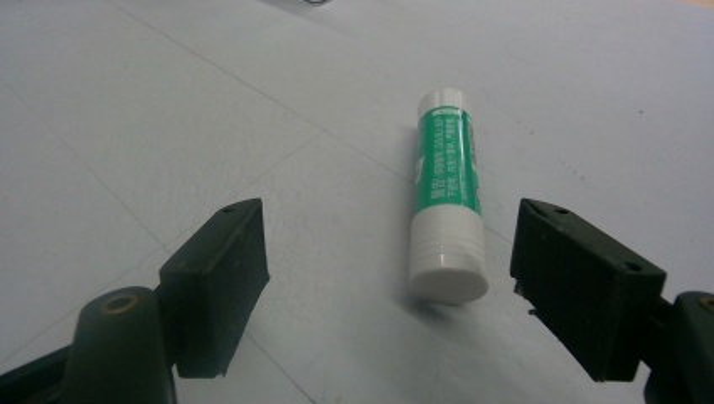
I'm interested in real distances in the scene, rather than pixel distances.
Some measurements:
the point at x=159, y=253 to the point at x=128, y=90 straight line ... 0.12 m
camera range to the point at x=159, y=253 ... 0.14 m
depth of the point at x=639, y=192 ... 0.17 m
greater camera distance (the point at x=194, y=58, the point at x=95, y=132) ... the point at x=194, y=58
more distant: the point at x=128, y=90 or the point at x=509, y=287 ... the point at x=128, y=90
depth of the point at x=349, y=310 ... 0.13 m
